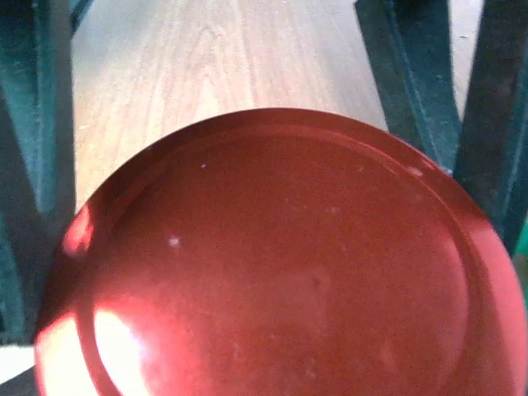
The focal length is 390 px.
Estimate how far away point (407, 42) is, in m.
0.079
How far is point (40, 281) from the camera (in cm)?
4.9
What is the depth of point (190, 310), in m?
0.050
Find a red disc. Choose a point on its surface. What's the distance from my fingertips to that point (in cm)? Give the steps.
Where the fingertips would meet: pixel (281, 336), depth: about 9.5 cm
Red disc: pixel (280, 273), depth: about 5.3 cm
Ahead = object depth - fingertip depth = 5.3 - 9.5 = -4.2 cm
Right of the fingertips: about -0.1 cm
Down from the fingertips: about -2.4 cm
Distance = sqrt(ahead^2 + right^2 + down^2) = sqrt((-4.2)^2 + (-0.1)^2 + (-2.4)^2) = 4.8 cm
